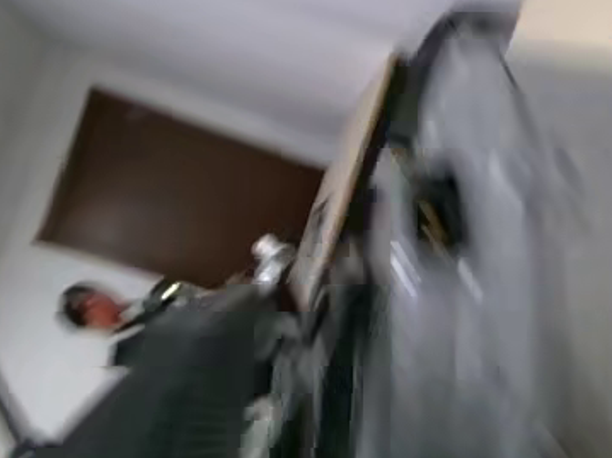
How far off is the spot at (x=253, y=300) from whoever took this picture (mm)?
Around 103 millimetres.
Camera distance of the spot at (x=212, y=343) (mm)?
It's about 86 millimetres away.
Not the pixel distance, the real one: how far is the spot at (x=183, y=346) from the spot at (x=461, y=203) (mm)?
It's about 37 millimetres.
From where this photo was taken, how far away is the spot at (x=484, y=79) (mm)?
Depth: 75 millimetres.
